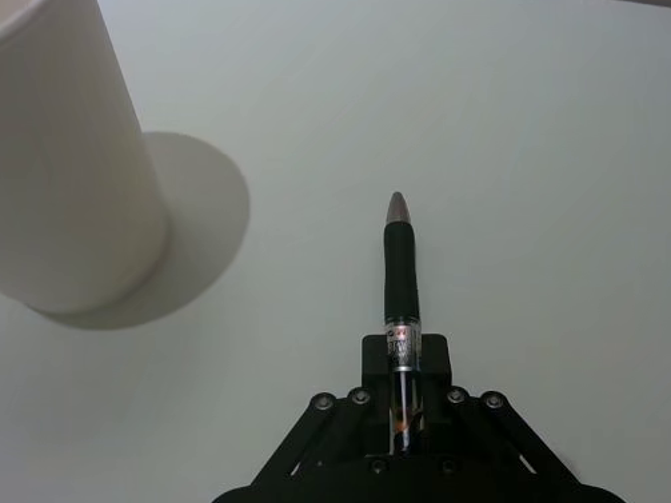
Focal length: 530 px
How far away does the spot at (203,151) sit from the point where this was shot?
Looks like 0.237 m.
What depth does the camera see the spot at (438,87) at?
Approximately 0.254 m.
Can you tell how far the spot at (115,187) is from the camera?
0.161 m or so.
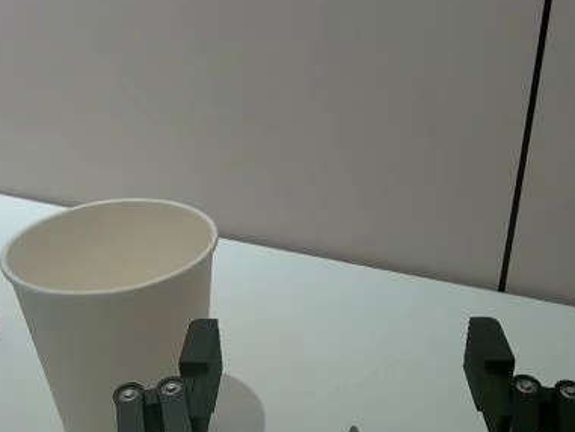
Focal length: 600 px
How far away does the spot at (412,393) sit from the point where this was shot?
Looks like 0.336 m.
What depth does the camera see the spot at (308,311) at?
Approximately 0.413 m.
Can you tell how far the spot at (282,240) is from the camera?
0.495 m or so.
